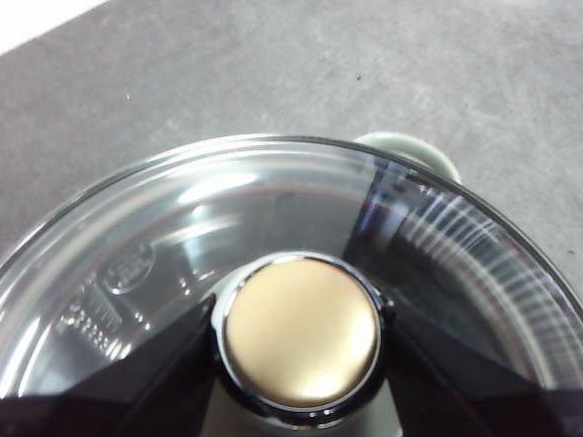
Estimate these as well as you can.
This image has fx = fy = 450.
**please estimate depth for the spot at pixel (550,44)
In meters, please.**
Roughly 0.501 meters.

**Could you check if the spot at pixel (372,431) is closer to the camera than 0.3 meters?**
Yes.

**What's the depth to the spot at pixel (220,370) in meters?**
Roughly 0.103 meters.

**depth of the spot at pixel (125,303)
In meters, please.**
Roughly 0.200 meters.

**Which one is more in the foreground, the spot at pixel (112,273) or the spot at pixel (460,432)?**
The spot at pixel (460,432).

